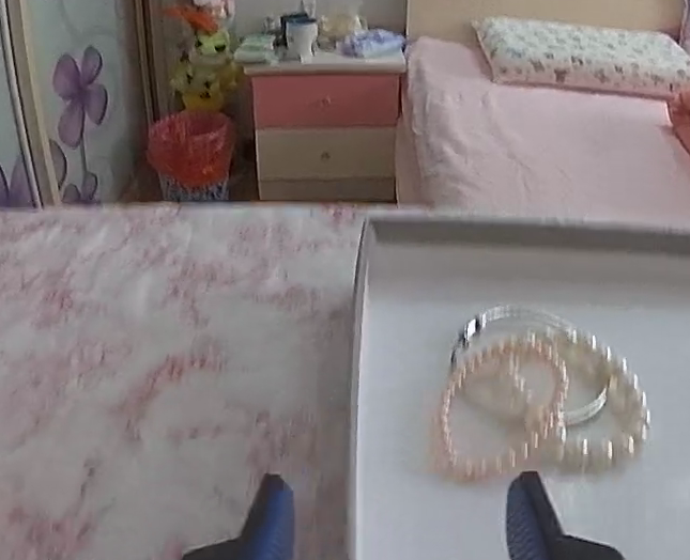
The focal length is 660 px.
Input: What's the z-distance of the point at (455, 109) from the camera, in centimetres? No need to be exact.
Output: 152 cm.
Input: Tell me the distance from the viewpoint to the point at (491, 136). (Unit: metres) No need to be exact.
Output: 1.37 m.
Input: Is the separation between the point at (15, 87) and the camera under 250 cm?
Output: Yes.
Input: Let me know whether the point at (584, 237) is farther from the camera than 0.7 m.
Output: No.
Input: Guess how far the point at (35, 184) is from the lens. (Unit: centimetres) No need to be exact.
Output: 148 cm.
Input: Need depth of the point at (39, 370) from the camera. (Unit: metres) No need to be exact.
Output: 0.28 m.
